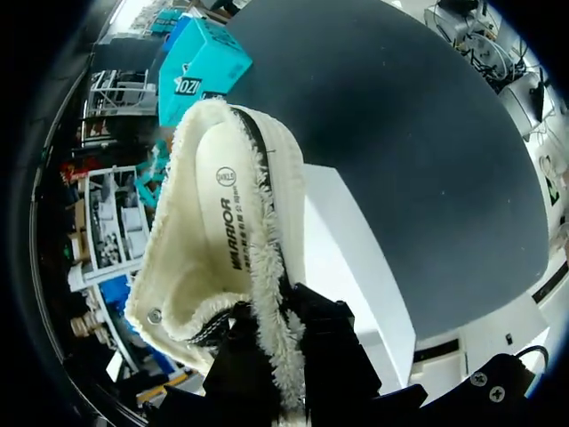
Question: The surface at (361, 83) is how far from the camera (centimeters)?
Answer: 25.2 centimeters

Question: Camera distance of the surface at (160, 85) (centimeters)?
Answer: 43.9 centimeters

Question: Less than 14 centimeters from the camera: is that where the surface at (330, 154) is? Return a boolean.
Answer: false

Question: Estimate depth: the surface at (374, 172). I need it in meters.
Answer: 0.278 meters

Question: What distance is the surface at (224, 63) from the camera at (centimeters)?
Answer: 33.3 centimeters

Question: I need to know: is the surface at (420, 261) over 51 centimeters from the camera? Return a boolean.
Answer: false

